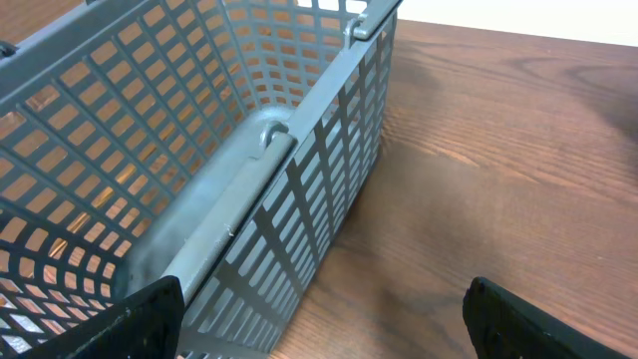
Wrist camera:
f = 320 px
Of the spot at [439, 313] and the spot at [235, 342], is the latter farther from the camera? Answer in JSON.
Answer: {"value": false}
depth of the spot at [22, 160]
Give it in centimetres. Answer in JSON.
Answer: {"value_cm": 28.7}
Depth reading at the spot at [7, 98]? Give it in centimetres. Answer in JSON.
Answer: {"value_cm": 27.0}
If you measured straight from the spot at [596, 222] to the spot at [22, 160] with a ruler, what would you get? Give it in centimetres. Answer in JSON.
Answer: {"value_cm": 61.1}
What distance is the spot at [596, 222] from the camera at? Give it in centimetres. Answer in JSON.
Answer: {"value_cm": 38.5}
Along the viewing direction, how far away is the spot at [277, 263]? Give it in centimetres. Answer in JSON.
Answer: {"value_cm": 24.2}
Checking: how far is the spot at [555, 273] from my camera right now? Give it in centimetres. Answer in JSON.
Answer: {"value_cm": 35.9}
Now find how far the spot at [235, 342] is from the spot at [7, 98]. Give it in centimetres. Answer in JSON.
Answer: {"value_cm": 27.8}
